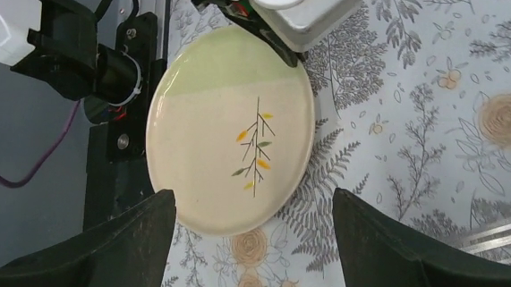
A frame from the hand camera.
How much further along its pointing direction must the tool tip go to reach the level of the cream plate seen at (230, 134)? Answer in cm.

16

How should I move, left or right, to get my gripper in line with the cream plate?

left

